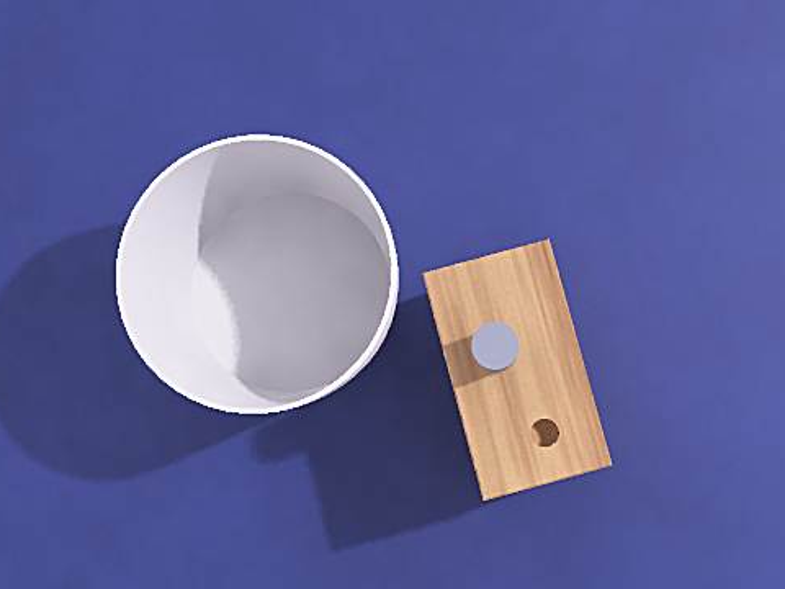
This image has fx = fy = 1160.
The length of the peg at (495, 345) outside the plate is 2.0 centimeters.
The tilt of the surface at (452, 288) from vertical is 90 deg.
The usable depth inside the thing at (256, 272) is 5.0 centimeters.
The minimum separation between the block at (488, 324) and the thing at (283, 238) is 0.7 centimeters.
